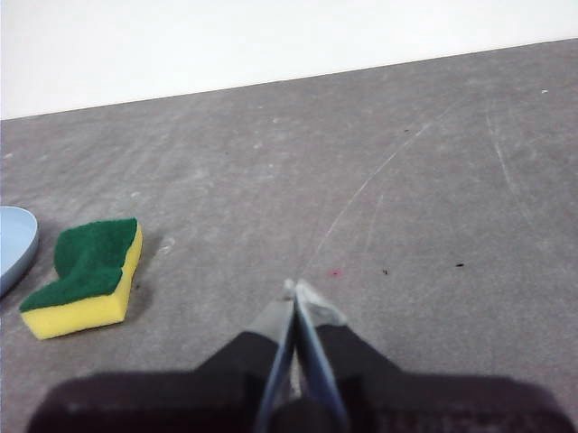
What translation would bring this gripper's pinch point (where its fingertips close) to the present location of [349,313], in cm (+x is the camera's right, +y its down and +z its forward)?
(3.6, 4.0, 14.0)

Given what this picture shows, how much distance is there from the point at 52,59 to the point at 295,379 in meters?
0.800

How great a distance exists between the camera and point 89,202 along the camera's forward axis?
46.5 centimetres

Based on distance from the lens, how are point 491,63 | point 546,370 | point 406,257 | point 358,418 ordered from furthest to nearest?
point 491,63
point 406,257
point 546,370
point 358,418

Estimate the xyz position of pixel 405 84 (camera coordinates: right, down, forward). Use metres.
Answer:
(0.170, -0.204, 0.634)

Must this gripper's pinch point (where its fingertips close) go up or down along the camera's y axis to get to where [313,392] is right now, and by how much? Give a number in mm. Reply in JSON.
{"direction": "down", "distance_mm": 17}

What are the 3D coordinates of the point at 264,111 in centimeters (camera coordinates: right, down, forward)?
(-5.0, -16.1, 62.9)

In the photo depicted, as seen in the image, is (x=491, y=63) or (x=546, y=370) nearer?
(x=546, y=370)

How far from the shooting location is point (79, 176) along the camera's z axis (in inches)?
20.78

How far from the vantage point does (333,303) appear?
0.283 metres

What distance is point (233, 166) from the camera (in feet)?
1.594

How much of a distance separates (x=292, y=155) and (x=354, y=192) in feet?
0.388

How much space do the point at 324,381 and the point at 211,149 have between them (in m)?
0.484

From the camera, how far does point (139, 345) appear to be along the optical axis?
10.99 inches

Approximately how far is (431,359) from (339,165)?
0.833 ft

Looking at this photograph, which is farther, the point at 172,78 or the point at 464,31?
the point at 172,78

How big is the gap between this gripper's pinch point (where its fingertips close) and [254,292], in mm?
177

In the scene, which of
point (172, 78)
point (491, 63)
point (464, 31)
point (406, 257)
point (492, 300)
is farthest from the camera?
point (172, 78)

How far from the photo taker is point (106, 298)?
0.282 metres

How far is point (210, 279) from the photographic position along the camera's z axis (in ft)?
1.066

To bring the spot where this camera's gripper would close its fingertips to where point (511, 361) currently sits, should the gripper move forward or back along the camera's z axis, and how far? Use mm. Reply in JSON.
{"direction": "forward", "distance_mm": 95}

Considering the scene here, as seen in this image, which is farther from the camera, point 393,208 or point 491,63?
point 491,63

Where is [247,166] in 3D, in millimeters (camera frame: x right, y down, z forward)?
(-58, -58, 480)

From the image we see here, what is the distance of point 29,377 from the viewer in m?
0.270

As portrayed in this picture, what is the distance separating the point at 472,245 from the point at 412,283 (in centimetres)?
6.2

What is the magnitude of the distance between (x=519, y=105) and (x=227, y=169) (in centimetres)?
36.6

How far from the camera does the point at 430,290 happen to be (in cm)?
28.0
